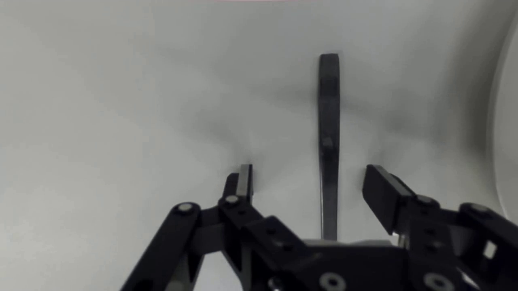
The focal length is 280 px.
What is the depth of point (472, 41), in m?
0.15
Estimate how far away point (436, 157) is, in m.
0.16
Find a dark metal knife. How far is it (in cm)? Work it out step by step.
Position in the image: (330, 133)
Opposite edges: (318, 147), (339, 147)
Span in pixels = 339 - 318 = 21 px
Real span ~ 1.2 cm
Distance = focal length * real span / span in pixels = 280 * 1.2 / 21 = 16.0 cm
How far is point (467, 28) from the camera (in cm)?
15.0
